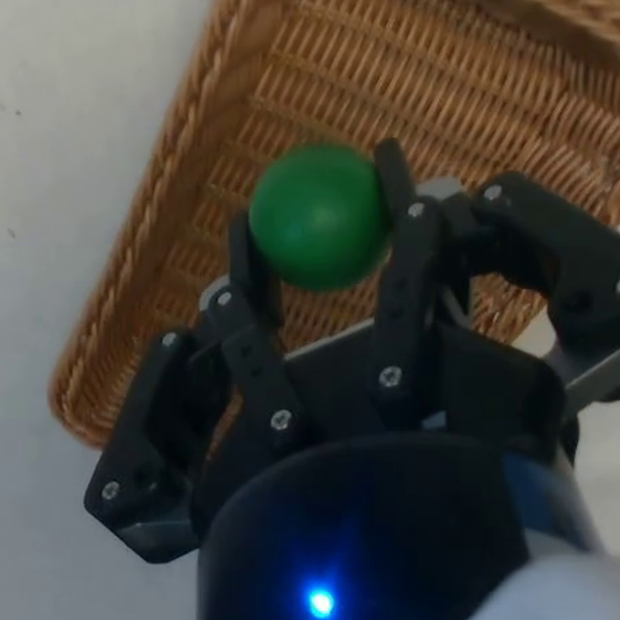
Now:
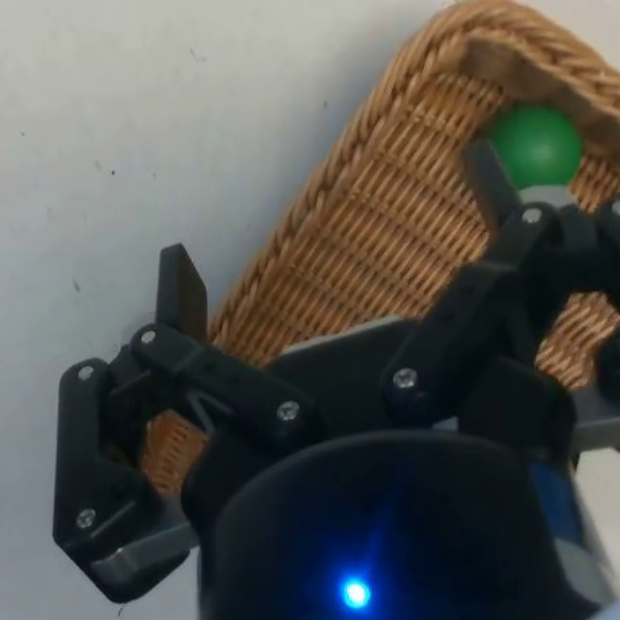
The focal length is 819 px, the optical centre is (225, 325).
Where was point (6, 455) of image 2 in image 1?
out of view
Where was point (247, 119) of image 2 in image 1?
[137, 38]
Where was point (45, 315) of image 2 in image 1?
out of view
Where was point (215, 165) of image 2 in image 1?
[116, 91]
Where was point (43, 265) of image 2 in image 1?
out of view
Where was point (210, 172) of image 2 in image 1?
[112, 99]
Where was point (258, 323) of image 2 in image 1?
[190, 251]
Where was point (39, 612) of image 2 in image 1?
[54, 551]
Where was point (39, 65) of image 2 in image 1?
out of view
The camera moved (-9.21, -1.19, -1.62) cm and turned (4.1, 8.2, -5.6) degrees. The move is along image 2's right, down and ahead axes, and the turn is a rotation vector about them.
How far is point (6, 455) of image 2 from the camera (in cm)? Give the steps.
Match in image 1: out of view, so can't triangulate
Estimated depth ≈ 49.6 cm
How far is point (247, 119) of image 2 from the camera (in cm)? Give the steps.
Match in image 1: (137, 38)
Lens distortion: small
Without the rotation = (137, 38) rotated by (-4.1, -8.2, 5.6) degrees = (45, 84)
Disparity in x = 45 - 247 = -202 px
Pixels from centre = 45 - 225 = -180 px
Depth = (focal length * move right - pixels from centre * move ahead) / disparity = (819 * (-9.21) - (-180) * (-1.62)) / (-202) = (-7542.99 - 291.6) / (-202) = -7834.59 / (-202) = 38.8 cm
